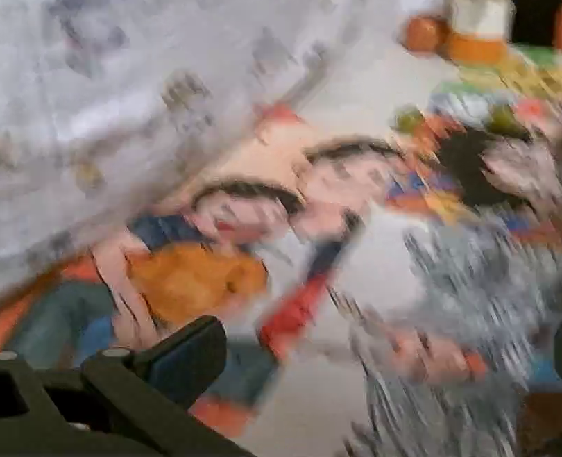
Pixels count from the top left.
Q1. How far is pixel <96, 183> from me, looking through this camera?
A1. 27.4 cm

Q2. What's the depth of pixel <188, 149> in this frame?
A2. 33.5 cm

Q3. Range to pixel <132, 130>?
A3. 28.2 cm

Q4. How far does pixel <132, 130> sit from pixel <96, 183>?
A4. 3.6 cm

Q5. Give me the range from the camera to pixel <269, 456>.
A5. 19.1 cm

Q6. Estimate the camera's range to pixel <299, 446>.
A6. 19.4 cm

